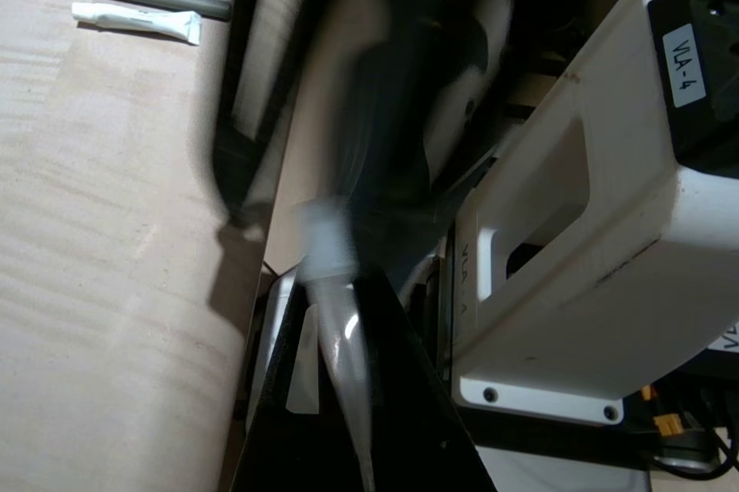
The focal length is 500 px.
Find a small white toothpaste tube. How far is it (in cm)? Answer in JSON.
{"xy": [179, 25], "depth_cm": 29.8}
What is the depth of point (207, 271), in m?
0.251
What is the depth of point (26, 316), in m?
0.227
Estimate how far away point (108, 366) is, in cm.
22.4
